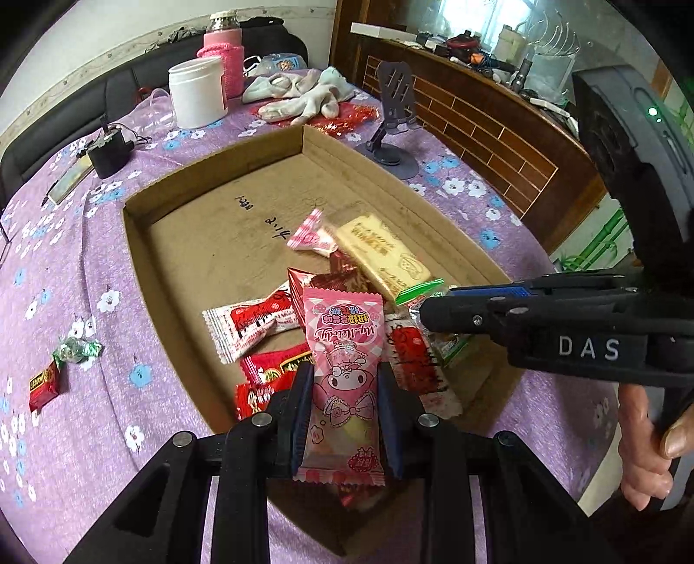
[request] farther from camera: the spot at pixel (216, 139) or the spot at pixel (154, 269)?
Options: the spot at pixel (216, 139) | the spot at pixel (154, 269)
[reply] the spot at pixel (216, 139)
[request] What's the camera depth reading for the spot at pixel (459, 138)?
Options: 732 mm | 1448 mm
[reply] 732 mm
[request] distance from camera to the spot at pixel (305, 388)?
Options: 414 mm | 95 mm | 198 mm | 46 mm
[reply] 95 mm
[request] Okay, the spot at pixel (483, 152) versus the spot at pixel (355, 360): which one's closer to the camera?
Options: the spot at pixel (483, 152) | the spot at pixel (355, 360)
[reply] the spot at pixel (355, 360)
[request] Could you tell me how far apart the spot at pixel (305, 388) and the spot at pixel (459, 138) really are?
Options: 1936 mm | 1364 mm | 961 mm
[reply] 961 mm
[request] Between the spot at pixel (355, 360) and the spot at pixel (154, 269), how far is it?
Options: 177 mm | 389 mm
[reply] 177 mm
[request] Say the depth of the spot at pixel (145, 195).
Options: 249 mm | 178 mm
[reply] 178 mm
